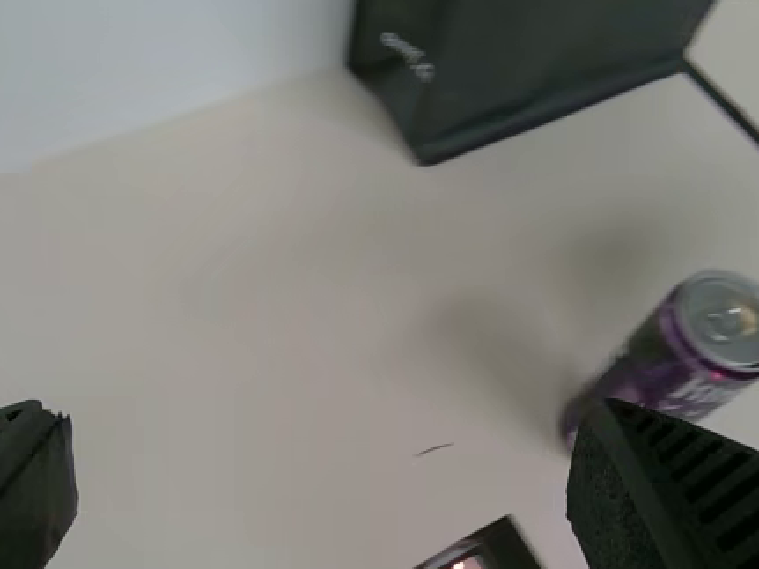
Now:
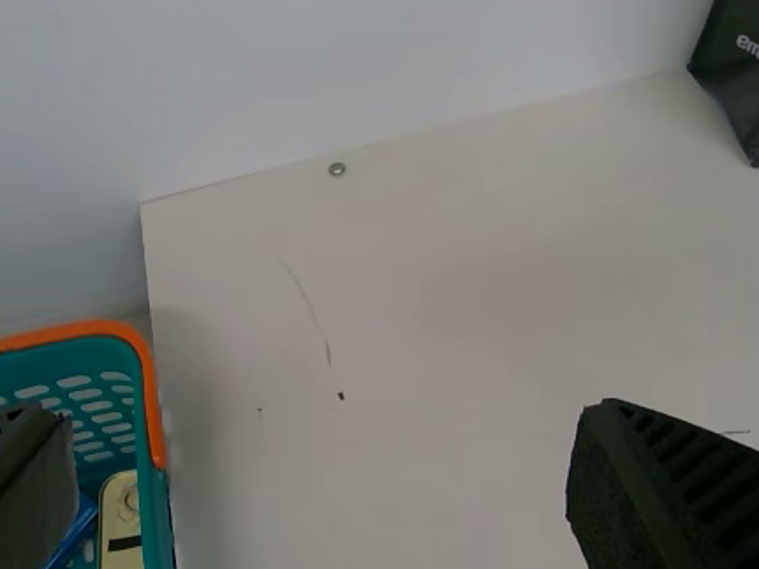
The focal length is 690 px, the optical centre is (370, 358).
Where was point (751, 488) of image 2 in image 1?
on the gripper
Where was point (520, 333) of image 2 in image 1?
[204, 380]
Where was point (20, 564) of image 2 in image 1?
on the gripper
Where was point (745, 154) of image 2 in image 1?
[412, 152]
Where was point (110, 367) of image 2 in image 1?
out of view
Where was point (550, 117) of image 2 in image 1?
[209, 127]
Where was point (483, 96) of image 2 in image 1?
[127, 108]
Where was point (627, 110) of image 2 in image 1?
[291, 114]
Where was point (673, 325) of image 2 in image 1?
[364, 343]
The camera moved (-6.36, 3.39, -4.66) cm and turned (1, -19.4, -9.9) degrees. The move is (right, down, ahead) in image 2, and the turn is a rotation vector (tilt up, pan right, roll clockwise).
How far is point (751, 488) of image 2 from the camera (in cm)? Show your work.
In image 1: it moves with the camera, so can't triangulate
Depth by eye ~ 8.9 cm
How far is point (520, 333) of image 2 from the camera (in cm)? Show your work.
In image 1: (204, 380)
Lens distortion: small
Without the rotation = (204, 380) rotated by (-1, 19.4, 9.9) degrees = (437, 383)
Parallax in x = 437 - 520 = -83 px
Pixels from centre = 437 - 370 = 67 px
Depth = (focal length * move right - pixels from centre * move ahead) / parallax = (690 * (-6.36) - 67 * (-4.66)) / (-83) = (-4388.4 - (-312.22)) / (-83) = -4076.18 / (-83) = 49.1 cm
